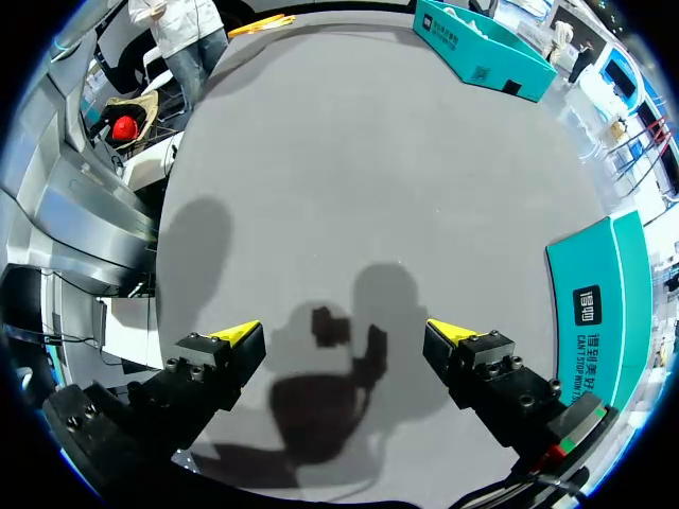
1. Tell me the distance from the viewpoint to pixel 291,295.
25.0 centimetres
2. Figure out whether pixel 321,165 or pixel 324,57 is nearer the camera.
Pixel 321,165
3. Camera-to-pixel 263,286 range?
25.3 centimetres
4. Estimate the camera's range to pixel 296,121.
32.4 centimetres
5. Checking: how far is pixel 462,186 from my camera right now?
28.5 centimetres
